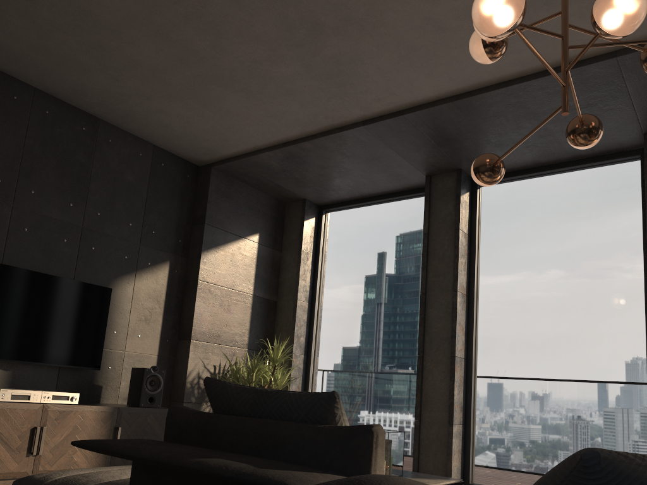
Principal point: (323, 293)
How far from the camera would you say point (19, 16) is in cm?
367

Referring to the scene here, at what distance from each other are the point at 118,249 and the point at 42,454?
1.92 m

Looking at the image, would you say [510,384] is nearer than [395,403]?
Yes

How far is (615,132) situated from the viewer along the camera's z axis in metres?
4.46

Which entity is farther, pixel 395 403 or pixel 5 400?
pixel 395 403

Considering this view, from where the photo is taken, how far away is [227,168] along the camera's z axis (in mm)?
5808

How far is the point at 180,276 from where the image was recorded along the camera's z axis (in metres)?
5.64

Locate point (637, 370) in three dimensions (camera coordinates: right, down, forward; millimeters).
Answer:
(2488, 608, 4416)

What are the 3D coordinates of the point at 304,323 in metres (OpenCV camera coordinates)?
(-0.21, 0.34, 6.37)

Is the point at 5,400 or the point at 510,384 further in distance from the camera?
the point at 510,384

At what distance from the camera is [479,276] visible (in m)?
5.36

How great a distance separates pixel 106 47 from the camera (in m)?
3.94

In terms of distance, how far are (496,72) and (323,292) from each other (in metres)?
3.23

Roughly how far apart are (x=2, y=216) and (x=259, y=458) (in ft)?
12.5

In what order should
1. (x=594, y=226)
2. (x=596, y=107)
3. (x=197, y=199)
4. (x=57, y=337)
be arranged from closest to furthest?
(x=596, y=107)
(x=57, y=337)
(x=594, y=226)
(x=197, y=199)

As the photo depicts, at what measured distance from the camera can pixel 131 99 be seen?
464 cm

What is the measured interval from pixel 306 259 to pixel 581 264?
293cm

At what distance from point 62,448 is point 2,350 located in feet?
2.86

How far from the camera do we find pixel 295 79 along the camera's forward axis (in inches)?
163

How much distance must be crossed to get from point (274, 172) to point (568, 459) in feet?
16.9

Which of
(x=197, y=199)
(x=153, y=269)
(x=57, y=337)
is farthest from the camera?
(x=197, y=199)

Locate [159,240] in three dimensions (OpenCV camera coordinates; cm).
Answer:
(-160, -52, 546)

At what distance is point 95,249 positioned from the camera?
4.91 meters
